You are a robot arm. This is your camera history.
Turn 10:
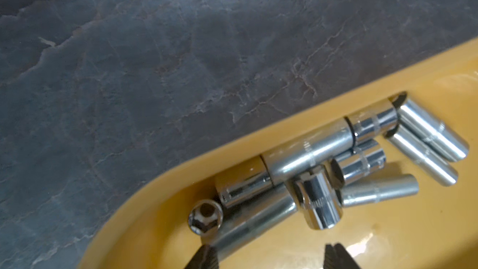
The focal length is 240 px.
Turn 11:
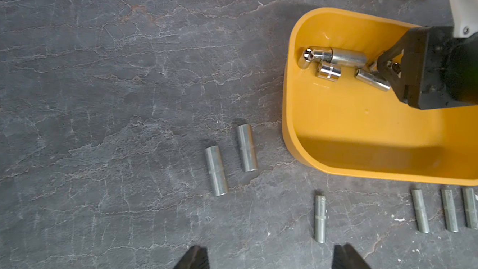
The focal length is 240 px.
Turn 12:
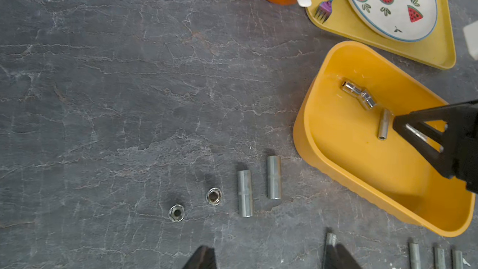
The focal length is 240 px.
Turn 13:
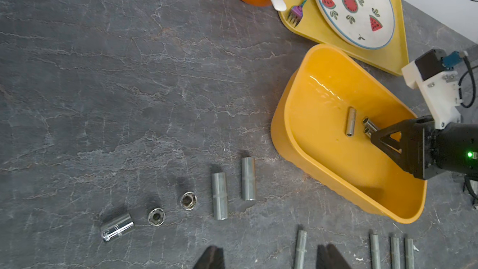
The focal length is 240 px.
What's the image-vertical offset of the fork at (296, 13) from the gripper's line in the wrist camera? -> 5.2 cm up.
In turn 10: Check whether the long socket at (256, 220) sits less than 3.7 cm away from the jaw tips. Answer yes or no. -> Yes.
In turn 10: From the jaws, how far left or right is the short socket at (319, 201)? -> 2.5 cm right.
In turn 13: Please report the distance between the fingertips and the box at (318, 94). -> About 31.0 cm.
